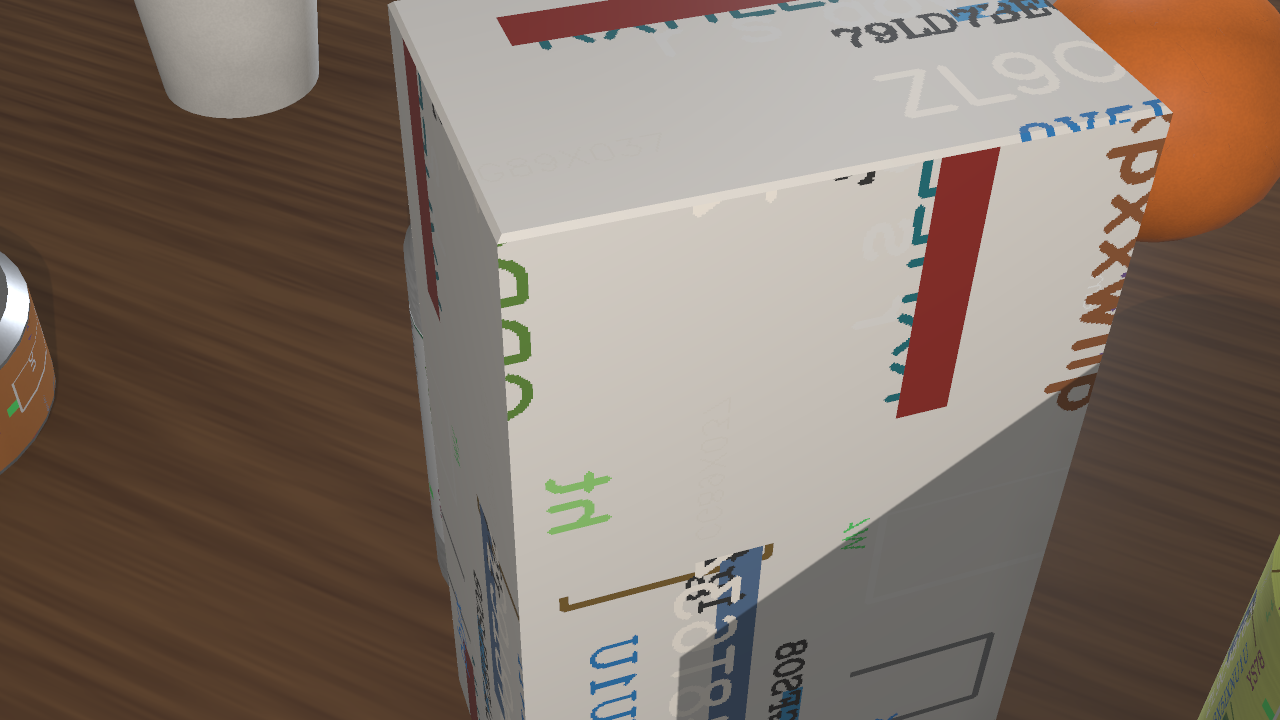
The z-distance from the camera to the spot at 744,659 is 24.9 centimeters.
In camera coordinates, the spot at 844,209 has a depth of 19.1 centimeters.
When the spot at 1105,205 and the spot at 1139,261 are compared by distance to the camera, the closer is the spot at 1105,205.
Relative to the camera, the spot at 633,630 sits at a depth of 23.3 centimeters.
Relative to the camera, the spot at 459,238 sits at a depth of 20.1 centimeters.
